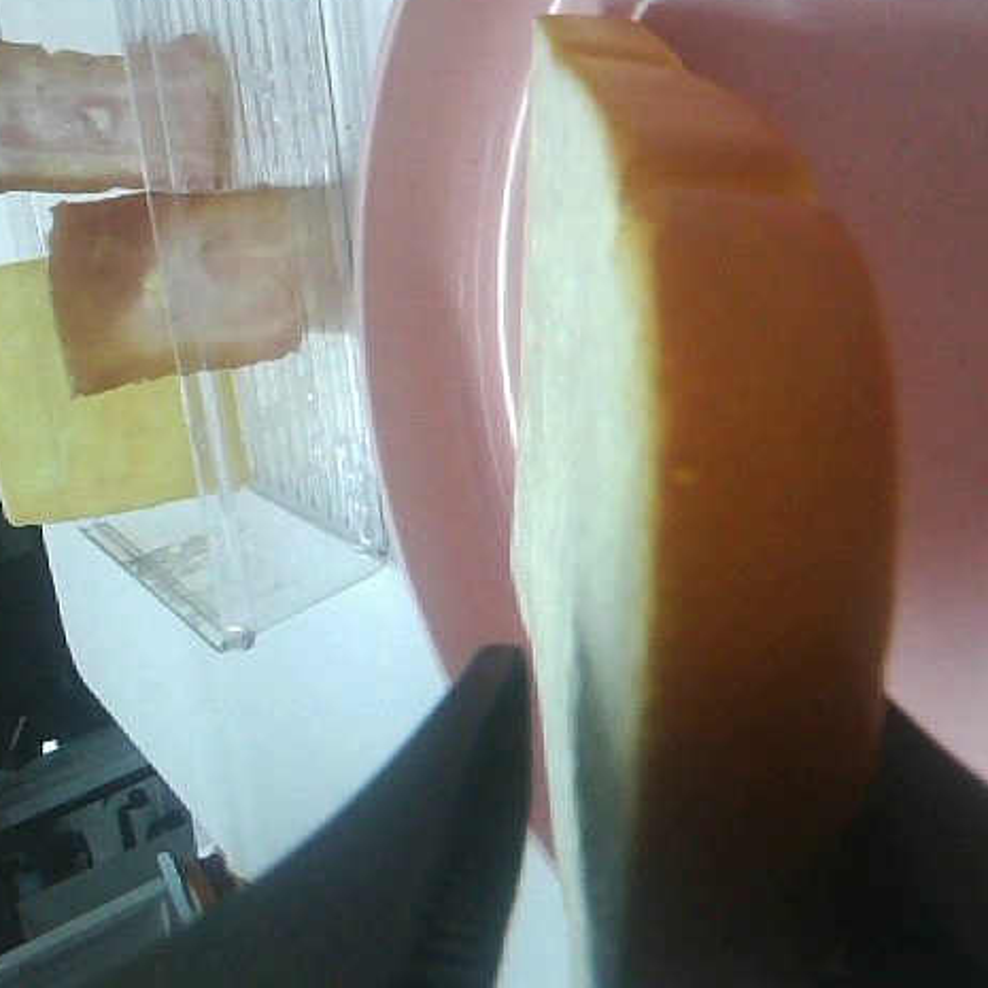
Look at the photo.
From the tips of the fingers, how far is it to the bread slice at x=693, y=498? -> 0.054 meters
